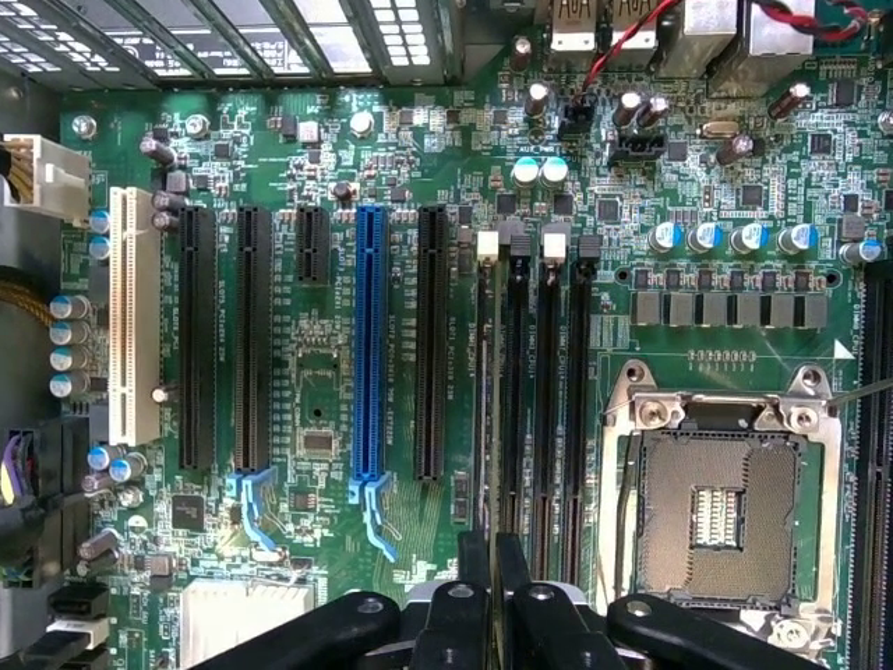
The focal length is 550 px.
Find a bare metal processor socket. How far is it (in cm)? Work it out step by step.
Position in the image: (719, 489)
Opposite edges: (598, 502), (840, 512)
Size in the image = sqrt((840 - 598)^2 + (512 - 502)^2) = 242 px
Actual size: about 7.8 cm
Depth = focal length * actual size / size in the image = 550 * 7.8 / 242 = 17.7 cm
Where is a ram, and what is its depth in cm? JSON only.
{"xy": [484, 420], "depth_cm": 18.6}
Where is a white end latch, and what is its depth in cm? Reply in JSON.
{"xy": [487, 247], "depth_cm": 16.7}
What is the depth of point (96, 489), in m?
0.188
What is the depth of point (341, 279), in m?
0.190
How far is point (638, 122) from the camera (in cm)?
17.7
